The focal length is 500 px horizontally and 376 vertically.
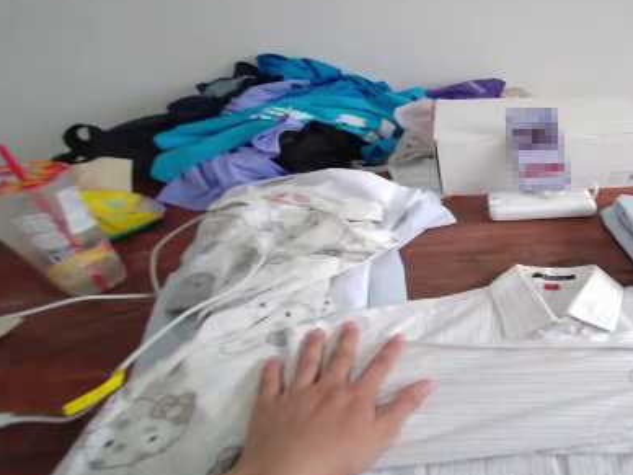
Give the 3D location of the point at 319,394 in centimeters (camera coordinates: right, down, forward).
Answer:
(0.7, 15.9, 45.3)

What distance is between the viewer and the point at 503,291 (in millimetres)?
525

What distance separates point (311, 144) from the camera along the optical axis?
86.9cm

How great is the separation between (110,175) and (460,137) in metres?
0.479

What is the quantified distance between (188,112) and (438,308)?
2.265ft

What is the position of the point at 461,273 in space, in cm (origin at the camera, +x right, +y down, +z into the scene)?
(15.4, 5.9, 58.7)

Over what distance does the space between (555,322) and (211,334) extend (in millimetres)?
307

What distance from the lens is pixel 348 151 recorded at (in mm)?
899

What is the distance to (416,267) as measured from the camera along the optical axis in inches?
24.65

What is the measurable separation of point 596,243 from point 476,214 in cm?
18.2

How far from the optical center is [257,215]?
26.27 inches

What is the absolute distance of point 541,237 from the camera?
61.3cm

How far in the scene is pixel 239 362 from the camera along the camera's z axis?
1.737ft

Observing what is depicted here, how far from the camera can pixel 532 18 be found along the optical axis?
94.5 centimetres

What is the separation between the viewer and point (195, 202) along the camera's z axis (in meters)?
0.910

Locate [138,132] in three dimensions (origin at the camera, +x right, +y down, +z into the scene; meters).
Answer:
(-0.262, -0.230, 1.014)

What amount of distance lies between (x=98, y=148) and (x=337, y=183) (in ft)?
1.411
